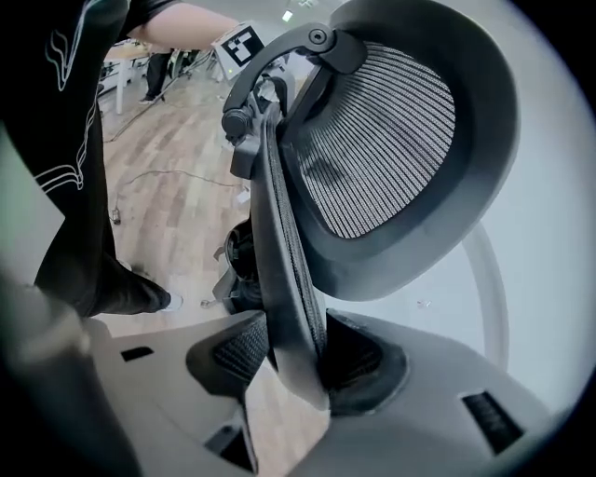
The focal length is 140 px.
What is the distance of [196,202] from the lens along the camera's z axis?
38.41 inches

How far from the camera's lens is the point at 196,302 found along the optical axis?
2.444 feet

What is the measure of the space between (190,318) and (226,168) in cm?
140.5

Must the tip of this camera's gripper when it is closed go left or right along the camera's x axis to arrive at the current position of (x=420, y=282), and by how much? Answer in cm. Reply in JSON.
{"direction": "right", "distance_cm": 90.5}

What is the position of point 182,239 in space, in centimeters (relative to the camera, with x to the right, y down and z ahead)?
(-80.9, 0.3, 82.3)

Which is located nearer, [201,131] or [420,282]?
[420,282]

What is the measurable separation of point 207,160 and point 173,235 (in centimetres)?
87.5

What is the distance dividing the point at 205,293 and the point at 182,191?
32.56 inches

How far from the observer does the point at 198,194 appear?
1018 millimetres

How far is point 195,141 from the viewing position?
1.16 metres

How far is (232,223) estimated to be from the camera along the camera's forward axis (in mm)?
1134

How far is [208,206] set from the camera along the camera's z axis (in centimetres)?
103.8

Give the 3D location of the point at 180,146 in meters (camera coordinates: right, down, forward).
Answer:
(-1.198, -0.948, 1.025)

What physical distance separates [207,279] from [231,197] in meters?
0.77

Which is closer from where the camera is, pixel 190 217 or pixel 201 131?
pixel 190 217

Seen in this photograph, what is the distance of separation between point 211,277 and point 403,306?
4.711ft

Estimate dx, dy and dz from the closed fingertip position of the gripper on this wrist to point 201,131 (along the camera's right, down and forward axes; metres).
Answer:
(-1.163, -1.368, 1.156)

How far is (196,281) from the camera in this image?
796 mm

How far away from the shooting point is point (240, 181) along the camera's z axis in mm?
1370

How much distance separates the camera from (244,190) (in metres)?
1.35

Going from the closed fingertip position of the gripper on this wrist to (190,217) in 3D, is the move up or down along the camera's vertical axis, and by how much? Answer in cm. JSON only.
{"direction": "up", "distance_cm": 22.0}

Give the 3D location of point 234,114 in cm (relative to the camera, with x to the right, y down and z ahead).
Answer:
(-12.5, -24.8, 20.8)

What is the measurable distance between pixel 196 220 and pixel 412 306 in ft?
5.75
